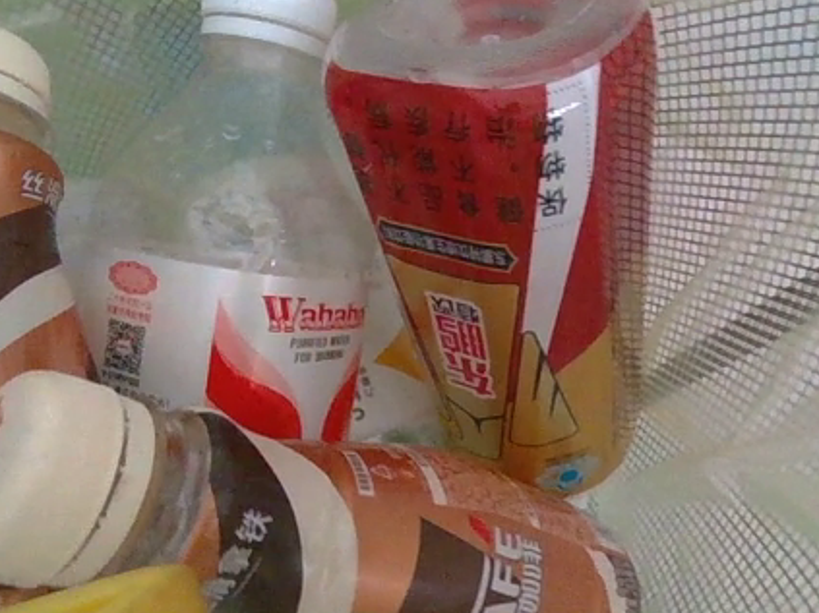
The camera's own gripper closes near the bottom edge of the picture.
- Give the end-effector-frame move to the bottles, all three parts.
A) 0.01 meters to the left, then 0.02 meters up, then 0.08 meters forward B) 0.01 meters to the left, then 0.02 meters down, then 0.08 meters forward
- A) 0.01 meters to the left, then 0.02 meters up, then 0.08 meters forward
